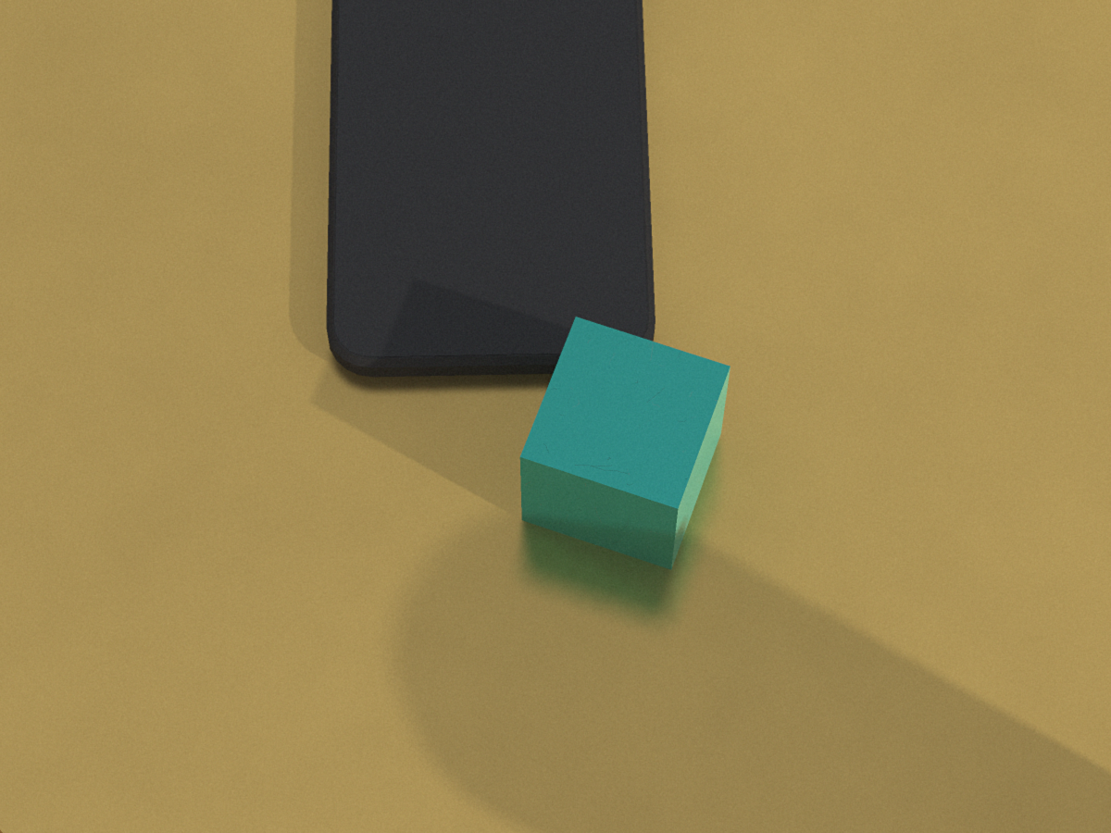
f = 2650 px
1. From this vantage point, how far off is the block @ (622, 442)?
57.2cm
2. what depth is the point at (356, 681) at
58.8cm
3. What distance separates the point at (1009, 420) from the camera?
61.4cm
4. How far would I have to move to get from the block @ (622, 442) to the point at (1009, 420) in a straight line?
10.0cm
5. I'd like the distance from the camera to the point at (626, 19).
65.0cm
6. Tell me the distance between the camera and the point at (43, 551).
60.1cm
